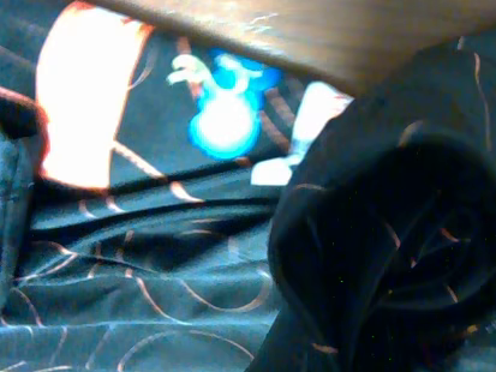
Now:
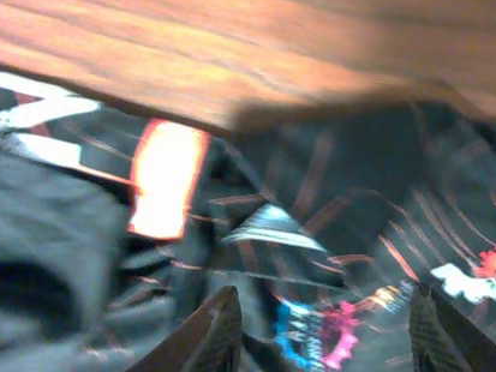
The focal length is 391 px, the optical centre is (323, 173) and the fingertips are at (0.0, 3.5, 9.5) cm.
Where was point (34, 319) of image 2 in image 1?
out of view
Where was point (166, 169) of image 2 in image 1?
[88, 90]
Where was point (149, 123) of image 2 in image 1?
[66, 7]
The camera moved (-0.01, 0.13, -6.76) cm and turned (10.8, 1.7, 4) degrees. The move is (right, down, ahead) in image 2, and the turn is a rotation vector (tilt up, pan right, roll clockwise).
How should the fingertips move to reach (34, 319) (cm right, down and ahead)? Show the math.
Same point in image 1: out of view, so can't triangulate
Depth by eye ≈ 17.0 cm
Right of the camera ≈ -12.7 cm
Down from the camera ≈ 6.5 cm
Offset = (right, down, depth) − fingertips = (-12.7, 6.5, 17.0) − (0.0, 3.5, 9.5) = (-12.7, 3.0, 7.5) cm
Is that point where the fingertips would close? no
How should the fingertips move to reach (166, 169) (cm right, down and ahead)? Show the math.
Same point in image 1: (88, 90)
Lens distortion: small
With the camera's turn undone = (88, 90) rotated by (-10.8, -1.7, -4) degrees = (74, 181)
Shift in x = 74 − 166 = -92 px
Pixels from centre = 74 − 323 = -249 px
Depth = (focal length × move right − pixels from centre × move ahead) ÷ shift = (391 × (-0.01) − (-249) × (-6.76)) ÷ (-92) = (-3.91 − 1683.24) ÷ (-92) = -1687.15 ÷ (-92) = 18.3 cm
Right of the camera = (x − centre x) × depth ÷ focal length = (166 − 323) × 18.3 ÷ 391 = -7.3 cm
Down from the camera = (y − centre y) × depth ÷ focal length = (169 − 173) × 18.3 ÷ 391 = -0.2 cm
Offset = (right, down, depth) − fingertips = (-7.3, -0.2, 18.3) − (0.0, 3.5, 9.5) = (-7.3, -3.7, 8.8) cm
Is that point where the fingertips would close? no
